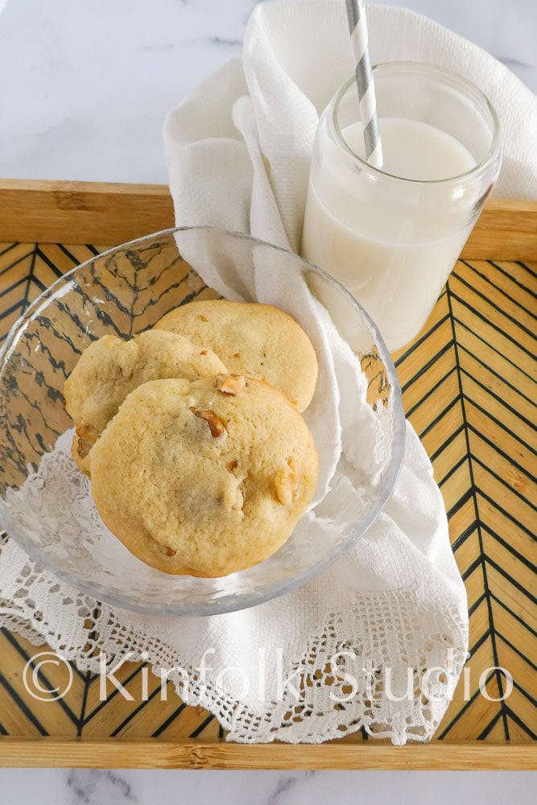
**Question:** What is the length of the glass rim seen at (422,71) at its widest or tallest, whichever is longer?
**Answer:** about 0.067 m

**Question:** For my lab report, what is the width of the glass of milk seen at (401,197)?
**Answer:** about 0.069 m

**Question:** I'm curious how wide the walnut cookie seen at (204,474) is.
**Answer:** about 0.080 m

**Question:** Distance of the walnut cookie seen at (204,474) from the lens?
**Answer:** about 0.397 m

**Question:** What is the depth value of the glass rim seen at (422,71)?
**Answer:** about 0.448 m

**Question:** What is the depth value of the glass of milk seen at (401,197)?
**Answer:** about 0.422 m

